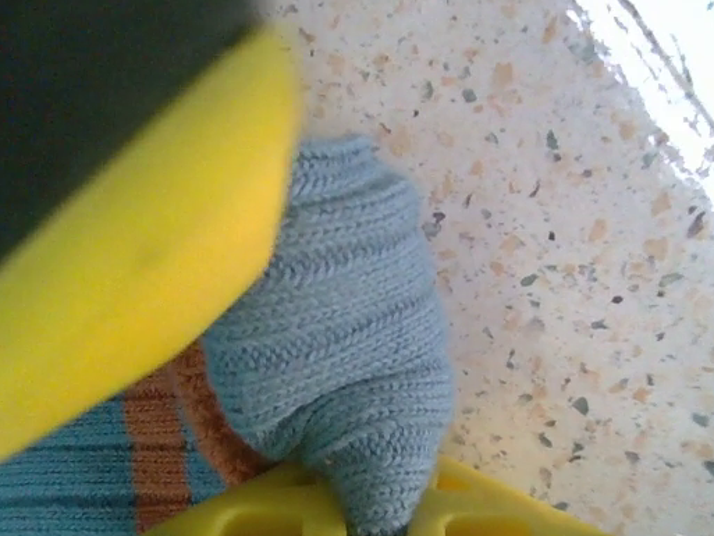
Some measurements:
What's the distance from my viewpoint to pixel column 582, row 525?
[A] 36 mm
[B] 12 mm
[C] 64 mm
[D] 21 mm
[C]
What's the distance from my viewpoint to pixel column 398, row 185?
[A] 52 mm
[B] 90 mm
[B]
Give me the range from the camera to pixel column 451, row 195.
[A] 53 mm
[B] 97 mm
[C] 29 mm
[B]
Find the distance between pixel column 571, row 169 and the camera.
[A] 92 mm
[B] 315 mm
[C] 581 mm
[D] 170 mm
[A]
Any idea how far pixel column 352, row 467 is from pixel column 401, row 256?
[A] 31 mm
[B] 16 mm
[A]
